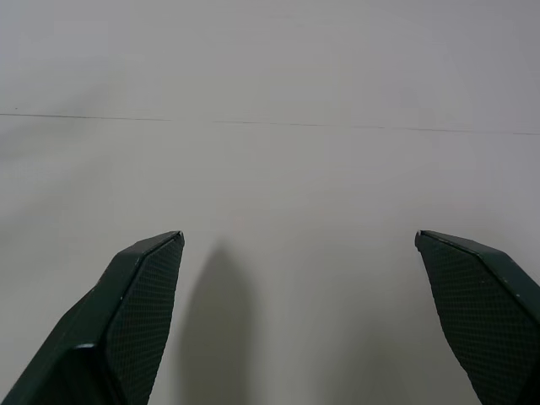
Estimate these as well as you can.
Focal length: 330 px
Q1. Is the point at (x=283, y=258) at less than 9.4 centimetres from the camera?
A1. no

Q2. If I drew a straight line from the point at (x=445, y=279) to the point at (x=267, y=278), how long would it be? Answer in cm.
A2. I'd say 5.5 centimetres.

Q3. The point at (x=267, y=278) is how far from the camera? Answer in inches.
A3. Close to 4.5 inches.

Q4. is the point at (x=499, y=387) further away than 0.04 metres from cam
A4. yes

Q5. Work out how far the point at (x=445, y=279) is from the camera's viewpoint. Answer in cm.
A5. Looks like 8.4 centimetres.

